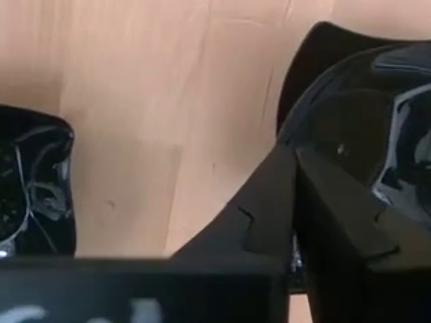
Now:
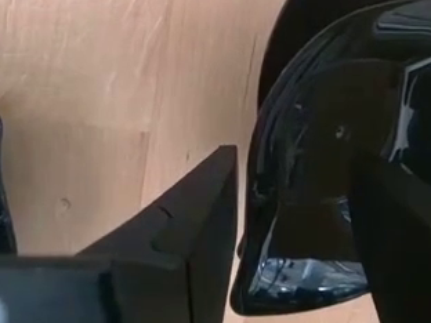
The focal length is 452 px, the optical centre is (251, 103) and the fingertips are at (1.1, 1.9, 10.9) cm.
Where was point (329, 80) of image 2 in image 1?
[333, 106]
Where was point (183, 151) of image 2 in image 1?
[210, 161]
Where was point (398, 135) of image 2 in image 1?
[388, 155]
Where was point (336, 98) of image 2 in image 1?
[338, 122]
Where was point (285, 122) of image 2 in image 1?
[296, 139]
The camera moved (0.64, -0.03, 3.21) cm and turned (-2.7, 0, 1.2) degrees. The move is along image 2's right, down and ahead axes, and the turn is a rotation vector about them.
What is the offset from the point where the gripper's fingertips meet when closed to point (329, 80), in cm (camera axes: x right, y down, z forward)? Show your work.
Same point in image 1: (333, 106)
Lens distortion: small
Corrected for the turn = (333, 106) rotated by (2.7, 0, -1.2) degrees = (333, 83)
Parallax in x = 333 - 329 = 4 px, too small to triangulate
Estimated depth ~ 11.9 cm
Right of the camera = (x - centre x) * depth / focal length = (329 - 251) * 11.9 / 452 = 2.1 cm
Down from the camera = (y - centre y) * depth / focal length = (80 - 103) * 11.9 / 452 = -0.6 cm
From the fingertips = (right, down, depth) - fingertips = (2.1, -0.6, 11.9) - (1.1, 1.9, 10.9) = (1.0, -2.5, 1.0) cm
If I closed now, would that point be between the fingertips? no
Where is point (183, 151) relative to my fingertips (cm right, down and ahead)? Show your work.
Same point in image 1: (210, 161)
Lens distortion: small
Corrected for the turn = (210, 161) rotated by (2.7, 0, -1.2) degrees = (211, 140)
Parallax in x = 211 - 183 = 28 px
Pixels from centre = 211 - 251 = -40 px
Depth = (focal length * move right - pixels from centre * move ahead) / parallax = (452 * 0.64 - (-40) * 3.21) / 28 = (289.28 - (-128.4)) / 28 = 417.68 / 28 = 14.9 cm
Right of the camera = (x - centre x) * depth / focal length = (183 - 251) * 14.9 / 452 = -2.2 cm
Down from the camera = (y - centre y) * depth / focal length = (151 - 103) * 14.9 / 452 = 1.6 cm
From the fingertips = (right, down, depth) - fingertips = (-2.2, 1.6, 14.9) - (1.1, 1.9, 10.9) = (-3.3, -0.3, 4.0) cm
If I closed now, would that point be between the fingertips? no
